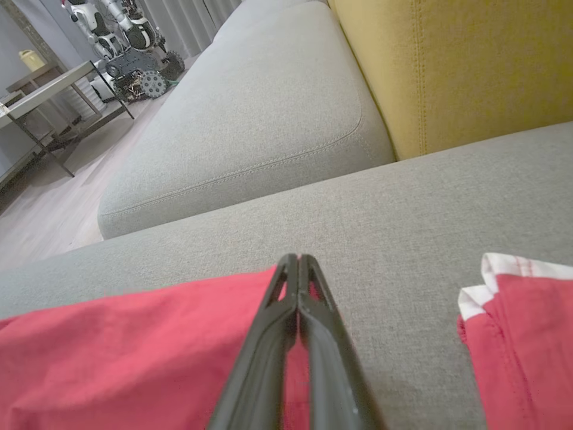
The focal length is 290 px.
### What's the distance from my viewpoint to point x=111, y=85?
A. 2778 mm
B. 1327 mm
A.

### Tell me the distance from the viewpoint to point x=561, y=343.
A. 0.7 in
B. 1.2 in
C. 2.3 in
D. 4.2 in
D.

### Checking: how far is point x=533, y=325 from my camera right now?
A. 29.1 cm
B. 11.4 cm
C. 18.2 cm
B.

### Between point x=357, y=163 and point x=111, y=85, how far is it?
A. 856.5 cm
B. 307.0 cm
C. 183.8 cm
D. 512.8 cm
B.

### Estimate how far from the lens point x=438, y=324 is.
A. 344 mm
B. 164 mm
B.

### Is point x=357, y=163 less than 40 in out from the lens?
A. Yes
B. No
A.

